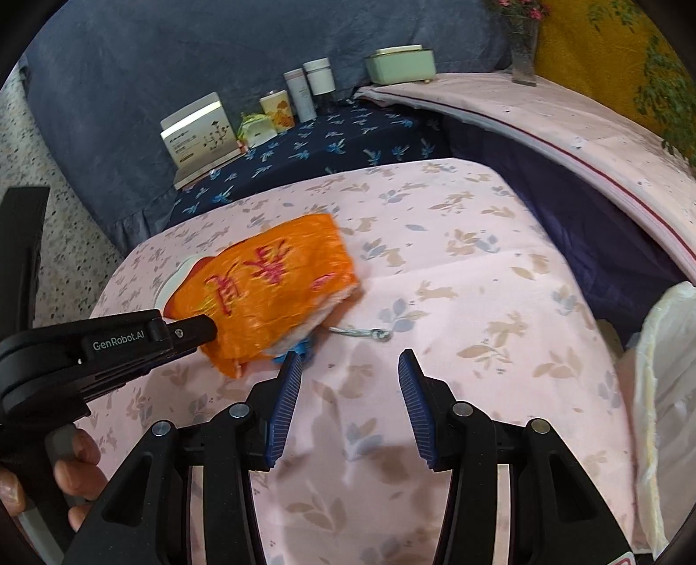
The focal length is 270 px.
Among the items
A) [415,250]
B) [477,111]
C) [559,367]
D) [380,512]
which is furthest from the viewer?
[477,111]

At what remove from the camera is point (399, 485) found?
0.363 feet

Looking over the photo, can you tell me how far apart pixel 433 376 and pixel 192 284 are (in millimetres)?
175

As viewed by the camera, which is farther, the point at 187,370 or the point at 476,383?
the point at 187,370

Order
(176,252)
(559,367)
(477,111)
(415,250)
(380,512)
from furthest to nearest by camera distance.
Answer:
(477,111)
(176,252)
(415,250)
(559,367)
(380,512)

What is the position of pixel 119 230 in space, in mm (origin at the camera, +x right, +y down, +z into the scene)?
(-753, -179, 649)

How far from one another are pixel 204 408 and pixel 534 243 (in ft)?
0.962

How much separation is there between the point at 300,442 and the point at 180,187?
2.375ft

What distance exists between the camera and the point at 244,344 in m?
0.159

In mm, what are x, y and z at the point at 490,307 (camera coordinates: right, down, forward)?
(97, 16, 167)

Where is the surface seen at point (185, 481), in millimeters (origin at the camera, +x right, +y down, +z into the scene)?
(-49, 58, 54)

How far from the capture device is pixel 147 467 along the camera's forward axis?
4.7 cm

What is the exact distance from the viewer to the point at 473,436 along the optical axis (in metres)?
0.062

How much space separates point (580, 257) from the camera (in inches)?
16.53

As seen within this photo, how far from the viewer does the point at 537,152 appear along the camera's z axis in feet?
0.950

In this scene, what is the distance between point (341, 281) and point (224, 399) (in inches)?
4.72

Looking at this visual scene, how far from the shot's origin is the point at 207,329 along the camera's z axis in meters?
0.152

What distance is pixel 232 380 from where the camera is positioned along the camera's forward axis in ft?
0.580

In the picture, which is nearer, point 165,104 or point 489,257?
point 489,257

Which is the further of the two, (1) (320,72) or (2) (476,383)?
(1) (320,72)

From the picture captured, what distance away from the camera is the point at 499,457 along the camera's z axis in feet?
0.201

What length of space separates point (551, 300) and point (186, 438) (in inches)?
8.52

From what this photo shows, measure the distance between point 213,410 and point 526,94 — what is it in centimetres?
88.0
